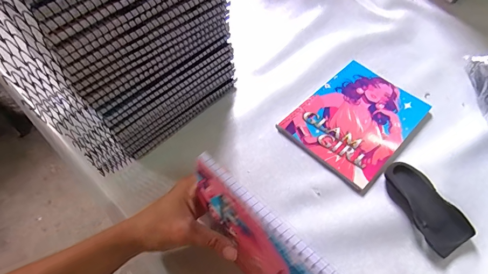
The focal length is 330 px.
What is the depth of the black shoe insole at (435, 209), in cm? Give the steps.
Opposite edges: (394, 162), (459, 247)
Actual size ≈ 13.5 cm
Apparent size = √((459 - 394)² + (247 - 162)²) = 107 px
Depth = focal length · actual size / apparent size = 330 · 13.5 / 107 = 41.6 cm
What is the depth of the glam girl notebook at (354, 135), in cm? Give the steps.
Opposite edges: (317, 89), (400, 153)
Actual size ≈ 15.8 cm
Apparent size = √((400 - 317)² + (153 - 89)²) = 105 px
Depth = focal length · actual size / apparent size = 330 · 15.8 / 105 = 49.7 cm
